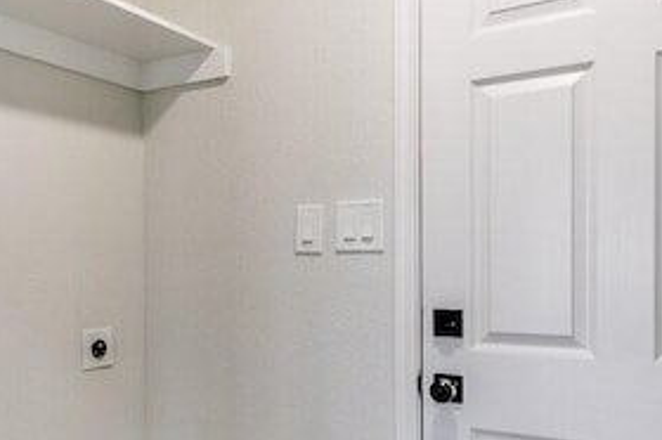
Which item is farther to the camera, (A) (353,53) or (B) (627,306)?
(A) (353,53)

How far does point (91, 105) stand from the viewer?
1958mm

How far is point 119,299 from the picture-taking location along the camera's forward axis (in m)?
2.02

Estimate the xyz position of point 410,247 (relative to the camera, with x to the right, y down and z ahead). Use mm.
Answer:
(175, 67, 1724)

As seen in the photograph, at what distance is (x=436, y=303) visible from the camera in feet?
5.60

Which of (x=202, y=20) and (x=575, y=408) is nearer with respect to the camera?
(x=575, y=408)

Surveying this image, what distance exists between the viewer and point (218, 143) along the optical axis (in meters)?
2.01

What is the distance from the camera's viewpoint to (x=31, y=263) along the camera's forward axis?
5.71 feet

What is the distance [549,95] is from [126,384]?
1349mm

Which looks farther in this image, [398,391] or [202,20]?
[202,20]

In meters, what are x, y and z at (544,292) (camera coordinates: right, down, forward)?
(0.44, 0.16, 1.61)

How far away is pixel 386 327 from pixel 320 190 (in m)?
0.39

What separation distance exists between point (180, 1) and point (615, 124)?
1233 mm

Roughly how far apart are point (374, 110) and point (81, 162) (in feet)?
2.65

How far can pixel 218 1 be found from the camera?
204 centimetres

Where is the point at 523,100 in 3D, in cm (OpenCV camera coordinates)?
(40, -25, 165)

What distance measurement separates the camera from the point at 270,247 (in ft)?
6.29

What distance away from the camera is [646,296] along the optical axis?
59.7 inches

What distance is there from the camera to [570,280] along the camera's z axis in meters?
1.59

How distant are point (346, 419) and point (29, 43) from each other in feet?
4.08

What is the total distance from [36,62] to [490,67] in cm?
111
